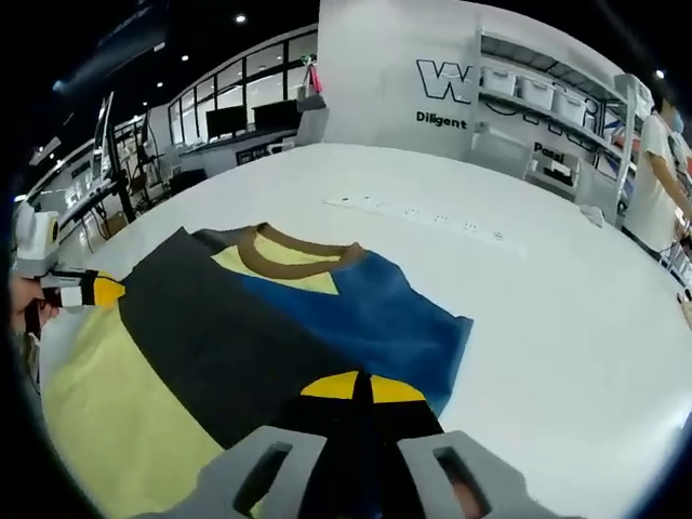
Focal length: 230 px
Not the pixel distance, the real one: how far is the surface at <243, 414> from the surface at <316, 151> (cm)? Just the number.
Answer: 79.2
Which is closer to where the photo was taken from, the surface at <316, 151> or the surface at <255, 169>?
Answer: surface at <255, 169>
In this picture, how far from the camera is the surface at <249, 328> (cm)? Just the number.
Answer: 14.1
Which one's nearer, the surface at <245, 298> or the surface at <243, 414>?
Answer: surface at <243, 414>
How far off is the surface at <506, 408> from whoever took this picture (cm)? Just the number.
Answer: 10.3
